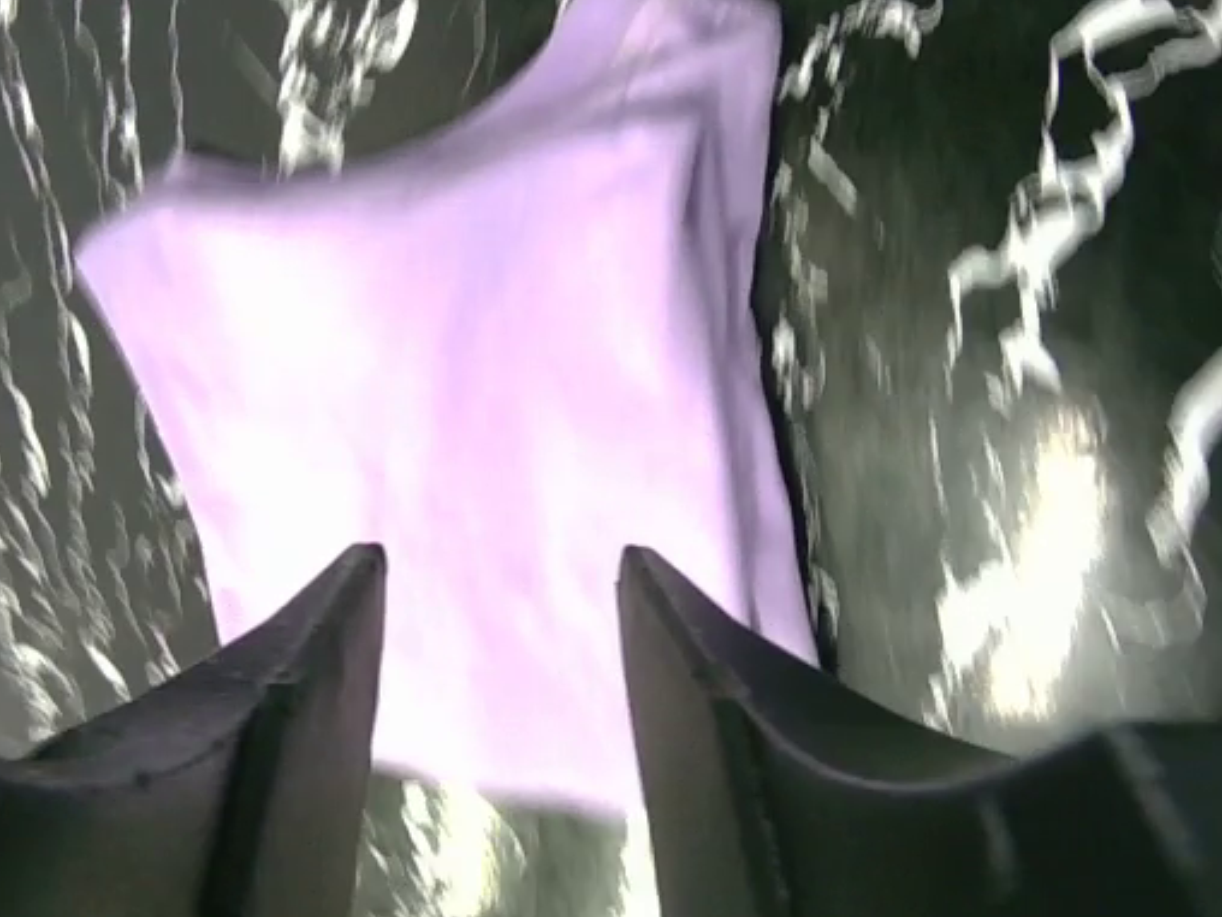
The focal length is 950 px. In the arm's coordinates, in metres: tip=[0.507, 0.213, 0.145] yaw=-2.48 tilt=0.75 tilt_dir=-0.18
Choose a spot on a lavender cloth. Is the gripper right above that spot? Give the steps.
Lavender cloth: pixel (465, 350)
Where the gripper would land: (732, 399)
Gap right in the image ≈ -0.076 m
Gap up in the image ≈ 0.005 m
Image right, in the arm's axes = (cos(yaw), sin(yaw)) = (cos(-2.48), sin(-2.48)) = (-0.789, -0.614)
Image up, in the arm's axes = (-sin(yaw), cos(yaw)) = (0.614, -0.789)
Move = gap right × image right + gap up × image up = -0.076 × (-0.789, -0.614) + 0.005 × (0.614, -0.789) = (0.063, 0.043) m
New position = tip + move = (0.507, 0.213) + (0.063, 0.043) = (0.570, 0.256) m
Distance to move = √(0.063² + 0.043²) = 0.076 m
Lined up (within 0.02 m)? 0.076 ≥ 0.02, so no
